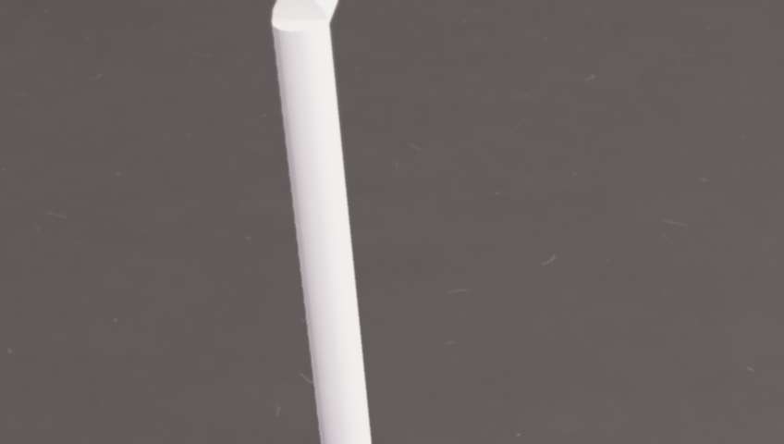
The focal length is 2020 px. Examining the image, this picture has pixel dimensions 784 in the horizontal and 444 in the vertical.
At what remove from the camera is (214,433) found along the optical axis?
964mm

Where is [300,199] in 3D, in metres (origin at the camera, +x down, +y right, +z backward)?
(-0.005, -0.020, -0.446)

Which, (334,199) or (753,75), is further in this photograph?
(753,75)

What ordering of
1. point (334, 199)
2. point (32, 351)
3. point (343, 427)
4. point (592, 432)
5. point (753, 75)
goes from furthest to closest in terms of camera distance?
point (753, 75)
point (32, 351)
point (592, 432)
point (343, 427)
point (334, 199)

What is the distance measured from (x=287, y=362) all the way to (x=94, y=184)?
1.101 ft

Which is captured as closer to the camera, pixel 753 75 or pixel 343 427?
pixel 343 427

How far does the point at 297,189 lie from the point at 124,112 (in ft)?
3.469

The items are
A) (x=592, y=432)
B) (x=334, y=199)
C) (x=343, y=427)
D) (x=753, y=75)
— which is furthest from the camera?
(x=753, y=75)

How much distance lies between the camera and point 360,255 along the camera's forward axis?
1.183 metres

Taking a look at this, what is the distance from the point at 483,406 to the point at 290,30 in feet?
1.882

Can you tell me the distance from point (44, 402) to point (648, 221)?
1.315 feet

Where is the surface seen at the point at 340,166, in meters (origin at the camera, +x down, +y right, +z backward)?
(-0.012, -0.011, -0.445)

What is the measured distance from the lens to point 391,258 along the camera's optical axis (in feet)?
3.859

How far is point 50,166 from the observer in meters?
1.370

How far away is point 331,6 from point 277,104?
1061 mm

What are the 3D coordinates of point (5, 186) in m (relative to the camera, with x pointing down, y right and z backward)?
(-0.023, -0.255, -1.333)

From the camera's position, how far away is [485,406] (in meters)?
0.980

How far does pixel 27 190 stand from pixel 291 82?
36.17 inches

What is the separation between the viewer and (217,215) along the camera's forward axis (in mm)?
1261

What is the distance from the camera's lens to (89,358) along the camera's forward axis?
3.463 feet

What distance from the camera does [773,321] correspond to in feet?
3.493

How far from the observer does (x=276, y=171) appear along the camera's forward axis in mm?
1339
